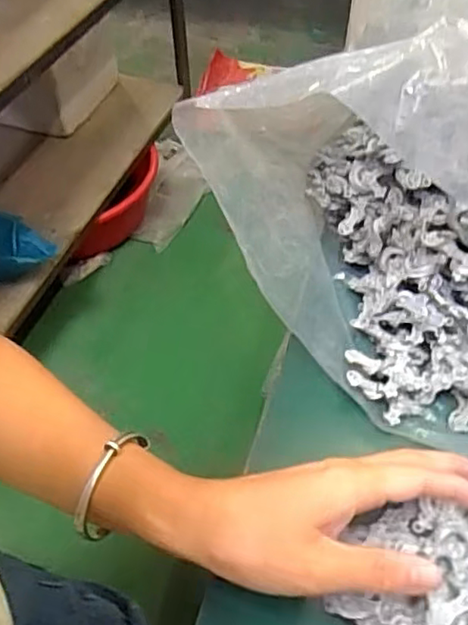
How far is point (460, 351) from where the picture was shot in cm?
38.2

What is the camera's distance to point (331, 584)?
280 mm

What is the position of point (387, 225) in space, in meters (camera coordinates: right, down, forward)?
(0.106, -0.061, 0.423)

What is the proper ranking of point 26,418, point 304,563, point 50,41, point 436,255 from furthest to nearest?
point 50,41, point 436,255, point 26,418, point 304,563

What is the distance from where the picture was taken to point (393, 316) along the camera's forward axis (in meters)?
0.41

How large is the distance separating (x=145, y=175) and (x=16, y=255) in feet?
1.57

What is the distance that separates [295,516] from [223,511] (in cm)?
3.2

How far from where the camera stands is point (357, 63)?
303 millimetres

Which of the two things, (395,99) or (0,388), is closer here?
(395,99)

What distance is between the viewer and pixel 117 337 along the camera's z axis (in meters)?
1.36

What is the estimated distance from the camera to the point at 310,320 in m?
0.40

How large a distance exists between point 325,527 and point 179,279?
116.7cm

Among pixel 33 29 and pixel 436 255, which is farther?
pixel 33 29

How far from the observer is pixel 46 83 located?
132.3 cm

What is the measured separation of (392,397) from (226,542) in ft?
0.49

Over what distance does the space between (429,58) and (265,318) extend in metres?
1.06

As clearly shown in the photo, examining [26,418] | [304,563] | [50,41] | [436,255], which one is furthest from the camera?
[50,41]

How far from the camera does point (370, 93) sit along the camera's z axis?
295 millimetres

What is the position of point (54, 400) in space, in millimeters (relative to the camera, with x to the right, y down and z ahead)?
(-106, 51, 362)

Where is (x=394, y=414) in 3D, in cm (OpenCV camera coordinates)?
(9.6, 6.0, 38.2)

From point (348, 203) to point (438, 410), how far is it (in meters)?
0.17

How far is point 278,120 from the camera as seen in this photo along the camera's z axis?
17.65 inches
